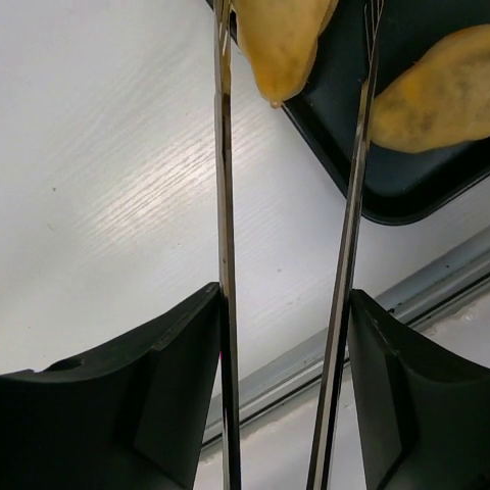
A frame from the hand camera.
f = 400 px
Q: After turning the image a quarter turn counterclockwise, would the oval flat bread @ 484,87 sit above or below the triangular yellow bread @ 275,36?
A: above
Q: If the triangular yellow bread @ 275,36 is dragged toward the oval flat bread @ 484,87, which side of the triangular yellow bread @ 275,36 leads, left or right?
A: right
